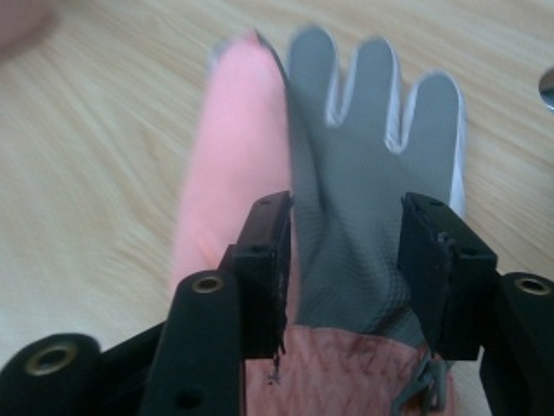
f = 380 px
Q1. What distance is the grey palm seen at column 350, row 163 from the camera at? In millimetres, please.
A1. 124 millimetres

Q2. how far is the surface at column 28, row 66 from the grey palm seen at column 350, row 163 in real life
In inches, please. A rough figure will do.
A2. 9 inches

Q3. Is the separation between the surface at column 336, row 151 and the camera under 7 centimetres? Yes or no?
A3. no

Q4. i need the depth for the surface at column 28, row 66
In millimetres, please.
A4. 245 millimetres

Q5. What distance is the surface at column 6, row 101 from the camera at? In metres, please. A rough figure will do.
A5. 0.23 metres

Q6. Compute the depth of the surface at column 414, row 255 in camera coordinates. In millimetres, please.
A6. 86 millimetres

